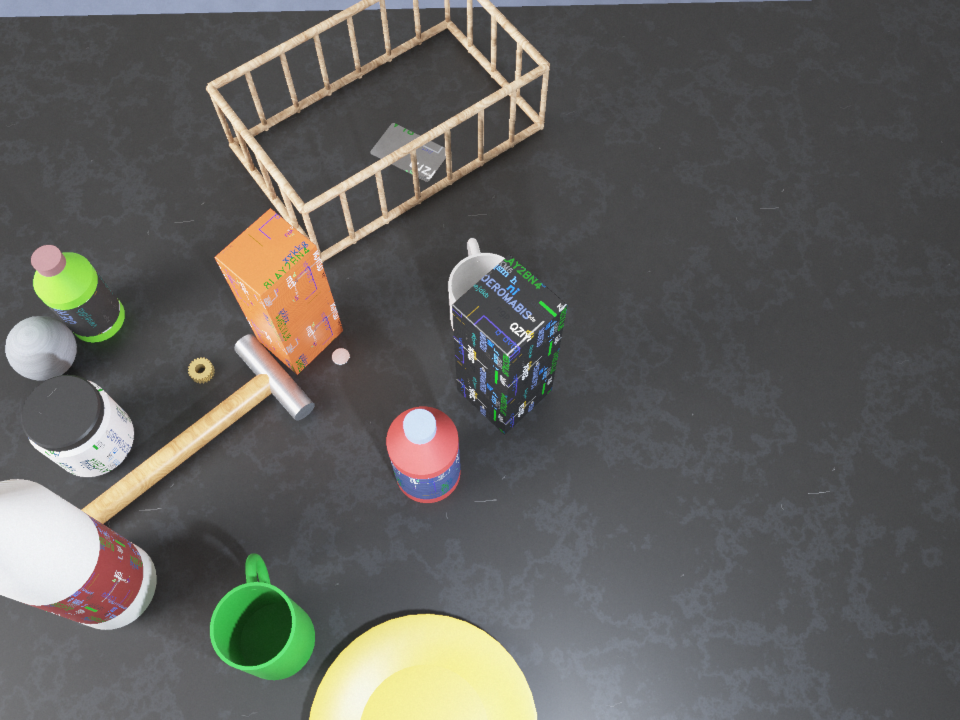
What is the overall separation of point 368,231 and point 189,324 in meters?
0.232

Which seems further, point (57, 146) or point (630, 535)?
point (57, 146)

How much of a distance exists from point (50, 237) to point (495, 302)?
0.599 meters

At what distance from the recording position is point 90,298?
99.1 cm

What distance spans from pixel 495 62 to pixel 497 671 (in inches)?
28.86

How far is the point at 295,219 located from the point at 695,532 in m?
0.569

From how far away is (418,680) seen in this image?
35.88 inches

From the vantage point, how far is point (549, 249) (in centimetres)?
110.7

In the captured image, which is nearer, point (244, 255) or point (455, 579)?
point (244, 255)

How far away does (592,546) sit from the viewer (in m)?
0.967

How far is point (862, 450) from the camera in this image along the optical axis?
3.306 feet

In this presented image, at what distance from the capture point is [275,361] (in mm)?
1029

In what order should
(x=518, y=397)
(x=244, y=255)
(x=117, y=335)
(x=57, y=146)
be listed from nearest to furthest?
(x=244, y=255) → (x=518, y=397) → (x=117, y=335) → (x=57, y=146)

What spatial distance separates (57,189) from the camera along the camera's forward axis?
114.2cm

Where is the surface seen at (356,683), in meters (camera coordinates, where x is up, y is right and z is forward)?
(-0.313, -0.119, 0.904)

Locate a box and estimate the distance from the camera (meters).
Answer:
(507, 342), 0.828 meters

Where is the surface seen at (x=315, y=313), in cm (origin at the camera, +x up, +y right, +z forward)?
(4.9, -17.3, 98.2)

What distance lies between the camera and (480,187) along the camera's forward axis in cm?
114.2
